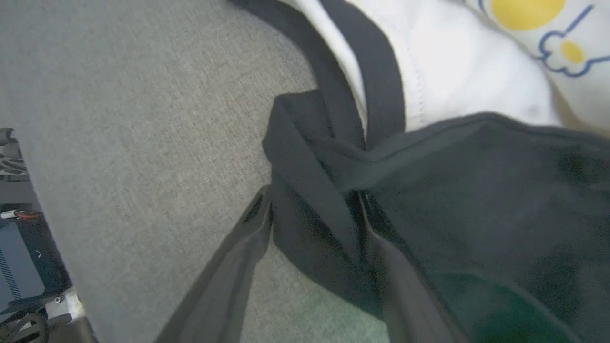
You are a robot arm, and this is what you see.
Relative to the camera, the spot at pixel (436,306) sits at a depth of 57 millimeters.
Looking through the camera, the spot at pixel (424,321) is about 56 millimeters away.
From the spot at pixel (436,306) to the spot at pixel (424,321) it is 5 millimeters.
